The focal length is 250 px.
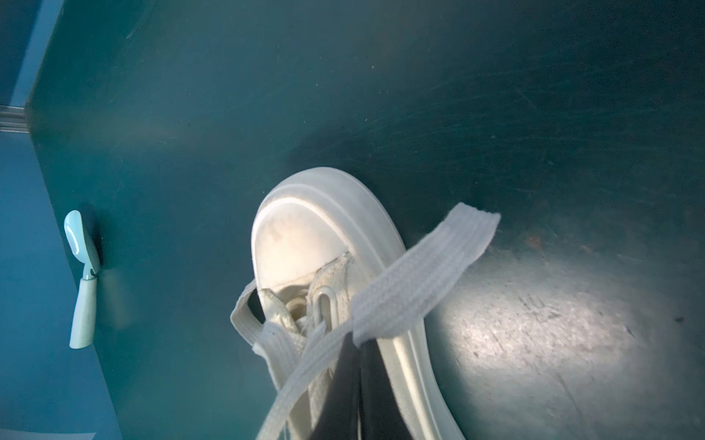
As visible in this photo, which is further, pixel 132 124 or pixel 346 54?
pixel 132 124

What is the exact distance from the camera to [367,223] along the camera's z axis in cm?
13.1

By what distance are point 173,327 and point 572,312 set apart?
0.378m

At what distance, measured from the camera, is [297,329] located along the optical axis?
13.2 cm

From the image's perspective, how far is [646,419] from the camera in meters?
0.112

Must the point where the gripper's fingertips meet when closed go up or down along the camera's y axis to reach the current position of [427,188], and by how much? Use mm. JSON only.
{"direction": "up", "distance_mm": 58}

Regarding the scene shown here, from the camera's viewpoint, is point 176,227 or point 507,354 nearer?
point 507,354

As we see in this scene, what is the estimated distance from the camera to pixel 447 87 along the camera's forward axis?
5.18 inches

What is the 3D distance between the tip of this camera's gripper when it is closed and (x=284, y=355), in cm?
5.2

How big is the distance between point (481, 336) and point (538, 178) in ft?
0.280

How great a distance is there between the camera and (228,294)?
23.8cm

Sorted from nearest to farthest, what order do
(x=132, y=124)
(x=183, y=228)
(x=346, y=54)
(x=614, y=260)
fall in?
(x=614, y=260)
(x=346, y=54)
(x=183, y=228)
(x=132, y=124)

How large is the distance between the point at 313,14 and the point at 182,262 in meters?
0.260

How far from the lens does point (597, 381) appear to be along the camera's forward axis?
0.387 ft

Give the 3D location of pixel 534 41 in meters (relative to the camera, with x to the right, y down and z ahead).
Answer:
(0.082, -0.068, 0.113)

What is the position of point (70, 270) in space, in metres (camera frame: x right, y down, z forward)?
(-0.505, 0.115, 0.437)

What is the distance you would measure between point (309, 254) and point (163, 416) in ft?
1.319

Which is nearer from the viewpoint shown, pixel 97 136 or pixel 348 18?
pixel 348 18

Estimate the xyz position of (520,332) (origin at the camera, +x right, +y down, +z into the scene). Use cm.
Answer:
(8.7, 6.5, 13.0)

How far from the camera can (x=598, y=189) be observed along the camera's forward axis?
109mm

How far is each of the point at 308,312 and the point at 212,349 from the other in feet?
0.695

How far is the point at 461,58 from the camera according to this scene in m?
0.127

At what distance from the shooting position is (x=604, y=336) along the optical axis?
115mm

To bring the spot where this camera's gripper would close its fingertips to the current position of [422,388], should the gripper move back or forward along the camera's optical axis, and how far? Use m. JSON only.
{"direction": "forward", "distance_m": 0.030}

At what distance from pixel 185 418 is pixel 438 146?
1.370ft

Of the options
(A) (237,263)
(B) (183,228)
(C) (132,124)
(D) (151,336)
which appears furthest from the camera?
(D) (151,336)

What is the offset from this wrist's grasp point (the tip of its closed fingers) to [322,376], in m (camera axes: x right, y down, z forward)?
(-0.014, 0.025, 0.020)
